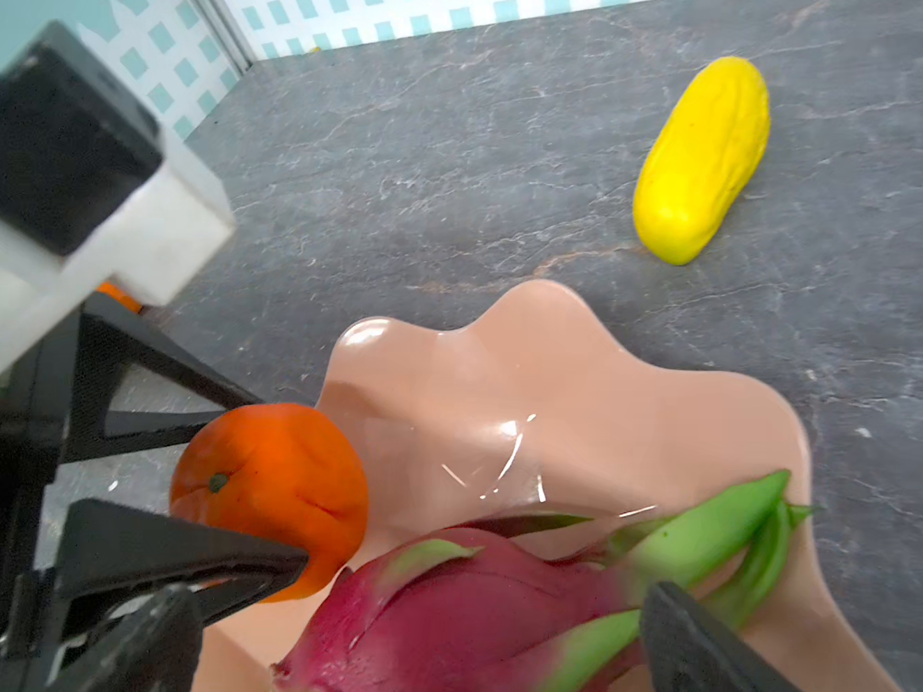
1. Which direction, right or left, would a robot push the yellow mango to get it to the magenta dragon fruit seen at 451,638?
left
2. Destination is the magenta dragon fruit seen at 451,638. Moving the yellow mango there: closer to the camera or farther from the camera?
closer
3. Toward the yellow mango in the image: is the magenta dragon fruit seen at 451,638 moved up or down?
up
